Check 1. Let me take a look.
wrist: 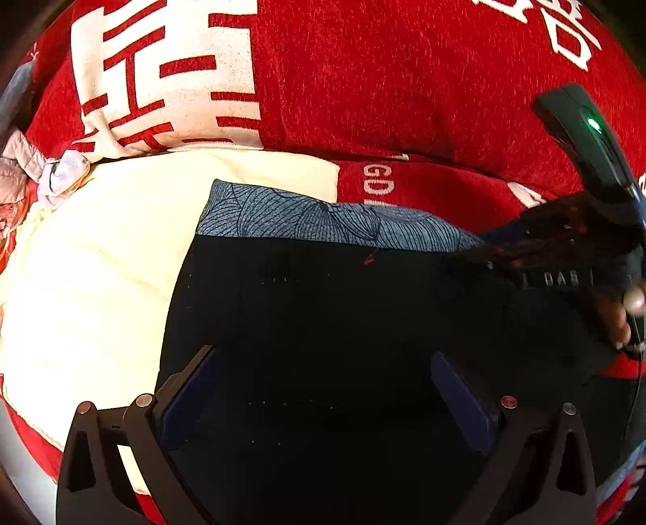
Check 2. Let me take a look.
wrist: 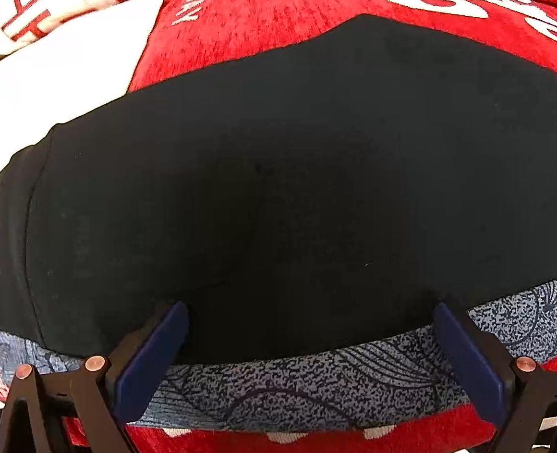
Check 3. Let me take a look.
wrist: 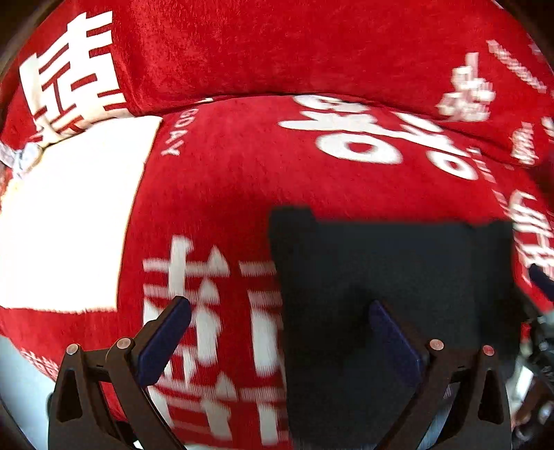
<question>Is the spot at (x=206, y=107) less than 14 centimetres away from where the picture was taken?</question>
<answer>No.</answer>
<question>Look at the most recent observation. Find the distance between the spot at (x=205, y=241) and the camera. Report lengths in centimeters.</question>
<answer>About 19.7 centimetres.</answer>
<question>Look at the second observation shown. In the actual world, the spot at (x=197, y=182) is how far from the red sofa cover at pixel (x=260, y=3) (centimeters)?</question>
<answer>About 22.1 centimetres.</answer>
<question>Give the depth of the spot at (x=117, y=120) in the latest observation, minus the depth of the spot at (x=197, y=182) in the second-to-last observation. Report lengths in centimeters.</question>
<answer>17.3 centimetres.</answer>
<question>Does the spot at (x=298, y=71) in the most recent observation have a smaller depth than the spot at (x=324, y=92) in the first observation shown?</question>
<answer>No.</answer>
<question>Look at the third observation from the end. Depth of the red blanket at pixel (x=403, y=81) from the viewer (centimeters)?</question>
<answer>About 18.4 centimetres.</answer>
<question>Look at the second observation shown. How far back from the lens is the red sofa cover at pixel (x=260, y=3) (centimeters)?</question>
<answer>About 22.8 centimetres.</answer>
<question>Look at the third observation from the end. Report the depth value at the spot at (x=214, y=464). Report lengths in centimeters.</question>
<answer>About 10.3 centimetres.</answer>
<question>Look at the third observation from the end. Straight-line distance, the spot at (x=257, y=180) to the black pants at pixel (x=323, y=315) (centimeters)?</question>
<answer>About 16.2 centimetres.</answer>
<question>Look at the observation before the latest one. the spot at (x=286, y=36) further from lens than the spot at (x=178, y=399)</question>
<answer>Yes.</answer>
